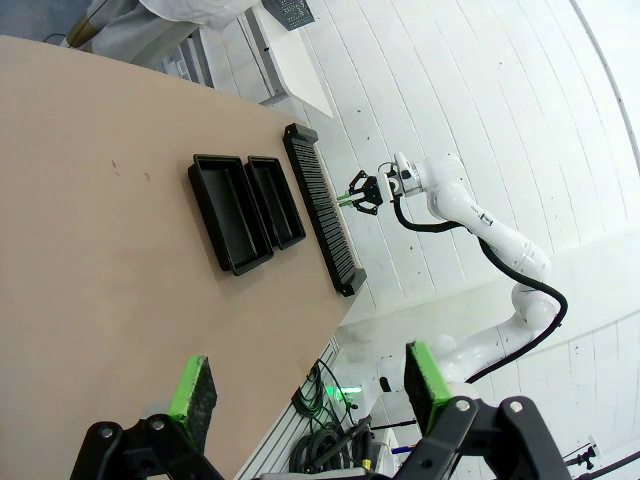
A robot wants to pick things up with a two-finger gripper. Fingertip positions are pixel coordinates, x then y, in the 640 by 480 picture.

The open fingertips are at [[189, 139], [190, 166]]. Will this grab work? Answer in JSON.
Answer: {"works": false, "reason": "finger_hits_object"}

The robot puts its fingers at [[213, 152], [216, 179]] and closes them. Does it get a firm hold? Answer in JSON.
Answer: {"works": true}

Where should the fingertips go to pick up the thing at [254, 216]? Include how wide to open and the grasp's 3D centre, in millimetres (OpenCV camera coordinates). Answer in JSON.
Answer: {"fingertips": [[236, 252], [251, 281]], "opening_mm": 54, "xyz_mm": [-119, 36, 572]}

